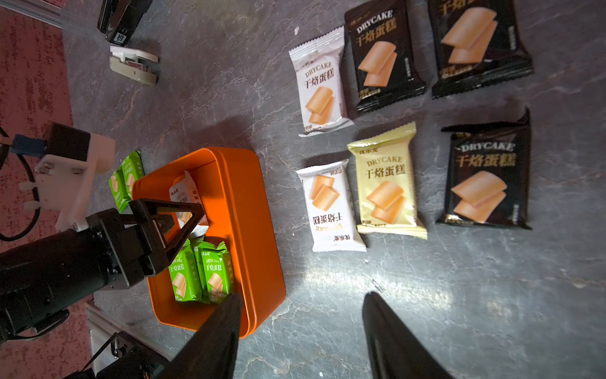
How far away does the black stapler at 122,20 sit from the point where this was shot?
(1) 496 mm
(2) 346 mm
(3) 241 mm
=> 2
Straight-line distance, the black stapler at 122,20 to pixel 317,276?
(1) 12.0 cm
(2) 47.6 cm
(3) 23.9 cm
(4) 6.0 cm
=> 2
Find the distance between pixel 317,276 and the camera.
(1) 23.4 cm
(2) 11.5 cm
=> 1
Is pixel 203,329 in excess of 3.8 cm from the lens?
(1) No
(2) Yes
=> 2
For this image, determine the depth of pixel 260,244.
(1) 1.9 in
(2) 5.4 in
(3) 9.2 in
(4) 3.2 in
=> 3
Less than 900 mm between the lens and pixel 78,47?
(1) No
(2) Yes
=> 2
